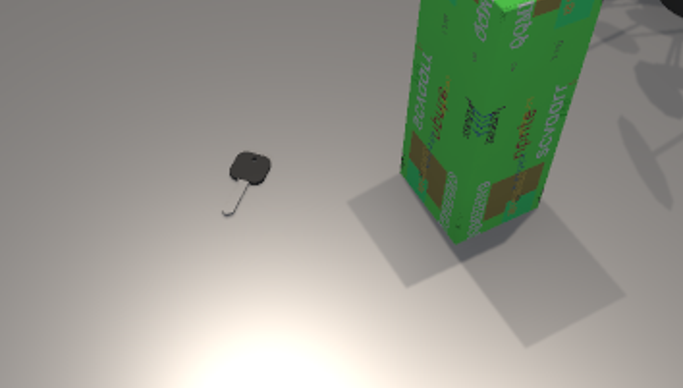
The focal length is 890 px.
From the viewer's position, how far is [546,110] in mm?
557

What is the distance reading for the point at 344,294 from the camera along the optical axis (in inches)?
23.50

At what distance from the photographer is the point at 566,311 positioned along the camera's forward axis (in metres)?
0.592

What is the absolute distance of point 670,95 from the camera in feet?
2.393

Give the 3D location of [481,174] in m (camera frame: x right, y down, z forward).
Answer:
(0.091, -0.013, 0.573)

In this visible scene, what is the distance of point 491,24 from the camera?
0.480 metres

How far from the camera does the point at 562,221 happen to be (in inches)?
25.26

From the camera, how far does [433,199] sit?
2.068ft

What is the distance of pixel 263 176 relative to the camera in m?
0.656

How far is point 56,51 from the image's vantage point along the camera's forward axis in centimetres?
74.0
